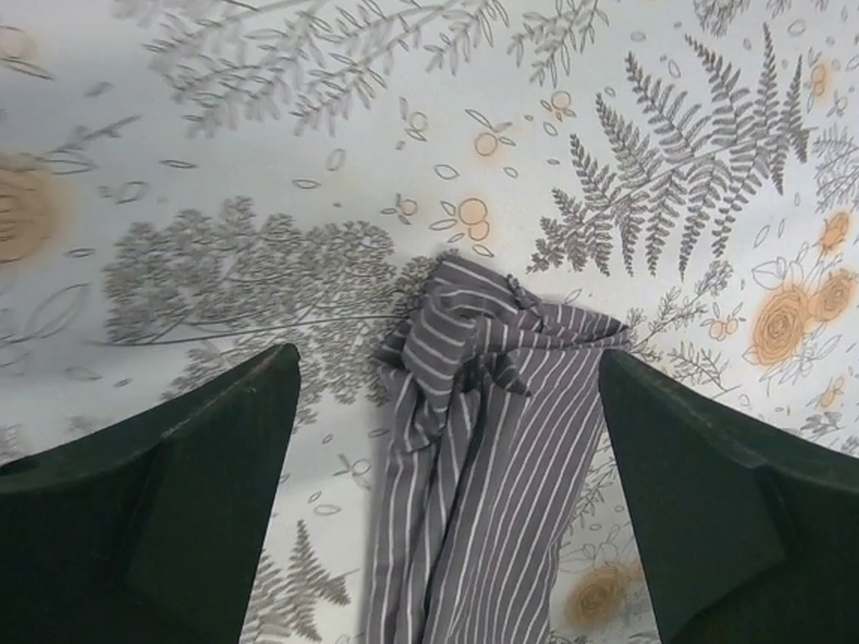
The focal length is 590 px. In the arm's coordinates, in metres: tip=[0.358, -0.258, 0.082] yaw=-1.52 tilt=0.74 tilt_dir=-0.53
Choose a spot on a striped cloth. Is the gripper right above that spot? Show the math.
Striped cloth: pixel (490, 367)
Where the gripper would land: (368, 296)
Error right in the picture ≈ 0.040 m
Error up in the picture ≈ -0.027 m
Picture right, in the arm's axes = (cos(yaw), sin(yaw)) = (cos(-1.52), sin(-1.52)) = (0.051, -0.999)
Picture up, in the arm's axes = (-sin(yaw), cos(yaw)) = (0.999, 0.051)
Move = error right × picture right + error up × picture up = 0.040 × (0.051, -0.999) + (-0.027) × (0.999, 0.051) = (-0.025, -0.041) m
Target = tip + move = (0.358, -0.258) + (-0.025, -0.041) = (0.333, -0.299) m
Length of the move = √((-0.025)² + (-0.041)²) = 0.048 m
Lined up (within 0.02 m)? 0.048 ≥ 0.02, so no
